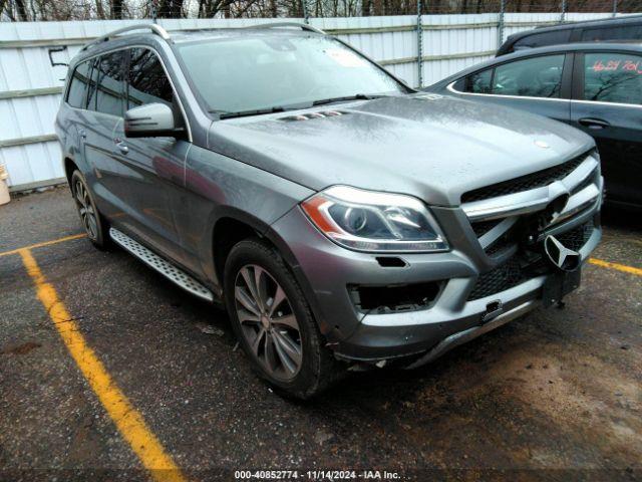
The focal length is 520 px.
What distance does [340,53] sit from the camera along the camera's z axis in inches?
147

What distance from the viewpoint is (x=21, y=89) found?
765cm

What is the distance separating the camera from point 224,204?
8.17 feet

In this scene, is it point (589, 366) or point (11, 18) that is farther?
point (11, 18)

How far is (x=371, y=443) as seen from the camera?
2.29 meters

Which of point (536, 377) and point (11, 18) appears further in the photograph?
point (11, 18)

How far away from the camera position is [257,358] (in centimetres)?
272

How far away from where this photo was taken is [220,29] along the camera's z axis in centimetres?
365

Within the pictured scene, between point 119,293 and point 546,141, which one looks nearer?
point 546,141

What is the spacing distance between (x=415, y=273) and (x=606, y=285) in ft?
7.29

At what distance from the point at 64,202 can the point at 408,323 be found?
671 centimetres

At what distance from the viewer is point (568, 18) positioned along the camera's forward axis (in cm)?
1457

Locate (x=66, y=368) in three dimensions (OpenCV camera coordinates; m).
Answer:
(-1.50, 0.75, 3.09)

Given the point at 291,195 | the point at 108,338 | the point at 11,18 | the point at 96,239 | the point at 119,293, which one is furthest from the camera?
the point at 11,18

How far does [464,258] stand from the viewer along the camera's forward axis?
6.71ft

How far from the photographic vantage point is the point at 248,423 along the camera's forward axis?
97.7 inches

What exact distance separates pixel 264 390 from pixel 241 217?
0.95 meters

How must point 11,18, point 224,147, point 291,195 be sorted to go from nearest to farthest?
point 291,195 → point 224,147 → point 11,18

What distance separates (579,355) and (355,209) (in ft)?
5.32

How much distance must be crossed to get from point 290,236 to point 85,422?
1.46m

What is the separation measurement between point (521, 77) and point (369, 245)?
3.70 m

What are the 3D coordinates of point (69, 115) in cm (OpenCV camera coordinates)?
(-230, -114, 478)

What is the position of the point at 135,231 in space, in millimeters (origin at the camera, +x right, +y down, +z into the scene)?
(-1353, -70, 3812)
